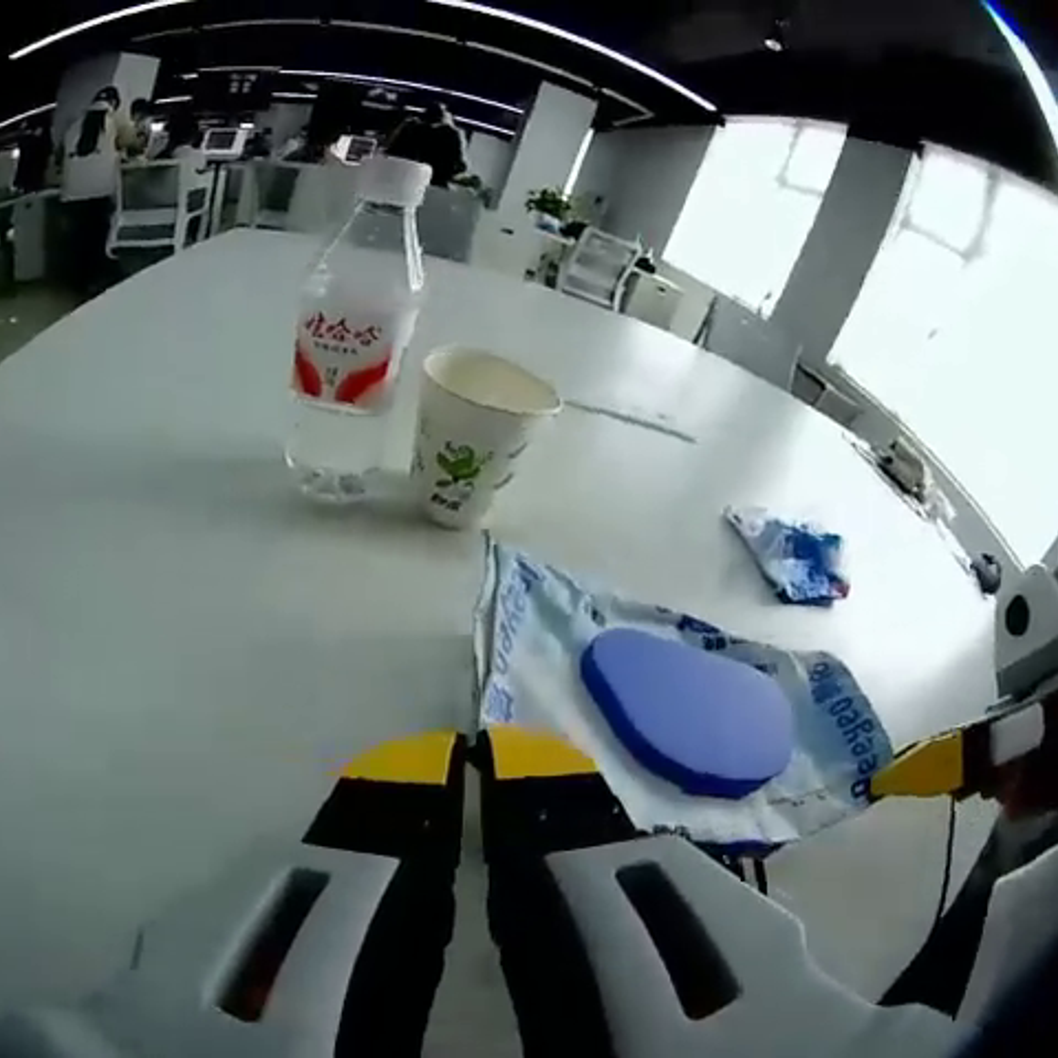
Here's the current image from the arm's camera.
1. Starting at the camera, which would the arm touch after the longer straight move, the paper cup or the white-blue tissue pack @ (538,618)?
the paper cup
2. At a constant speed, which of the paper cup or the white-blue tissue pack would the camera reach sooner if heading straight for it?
the white-blue tissue pack
